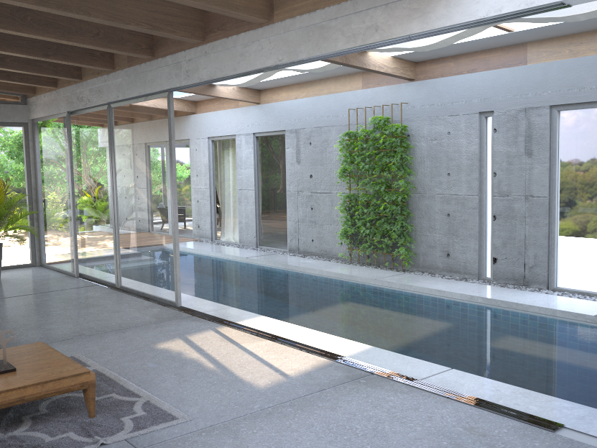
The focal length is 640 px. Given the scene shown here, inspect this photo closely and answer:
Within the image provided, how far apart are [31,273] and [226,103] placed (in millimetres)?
5790

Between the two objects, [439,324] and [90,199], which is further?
[90,199]

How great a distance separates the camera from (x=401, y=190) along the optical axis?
10220mm

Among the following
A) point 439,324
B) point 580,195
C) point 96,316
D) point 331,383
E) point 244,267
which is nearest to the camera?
point 331,383

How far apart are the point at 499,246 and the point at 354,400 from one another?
516 cm

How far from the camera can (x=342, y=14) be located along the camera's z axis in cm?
529

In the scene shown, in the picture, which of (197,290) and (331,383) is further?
(197,290)

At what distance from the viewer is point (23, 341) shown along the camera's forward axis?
6694 mm

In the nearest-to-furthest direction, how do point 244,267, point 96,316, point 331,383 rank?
point 331,383 < point 96,316 < point 244,267

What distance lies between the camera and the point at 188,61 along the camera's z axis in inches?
286

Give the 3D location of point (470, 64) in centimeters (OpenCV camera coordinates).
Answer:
(256, -237, 947)

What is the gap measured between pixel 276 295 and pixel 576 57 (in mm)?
5110

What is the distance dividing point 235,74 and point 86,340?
3193mm

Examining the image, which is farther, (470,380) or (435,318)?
(435,318)

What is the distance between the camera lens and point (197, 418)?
4532mm

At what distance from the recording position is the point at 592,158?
8162 millimetres

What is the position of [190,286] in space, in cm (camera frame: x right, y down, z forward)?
(-169, 97, 993)

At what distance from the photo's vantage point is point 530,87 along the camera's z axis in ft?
28.4

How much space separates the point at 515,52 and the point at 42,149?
26.8ft

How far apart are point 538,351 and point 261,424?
3131 mm

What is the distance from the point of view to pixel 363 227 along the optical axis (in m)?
10.9

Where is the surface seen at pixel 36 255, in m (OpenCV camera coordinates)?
(-4.94, 0.60, 11.98)

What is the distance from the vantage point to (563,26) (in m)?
7.91
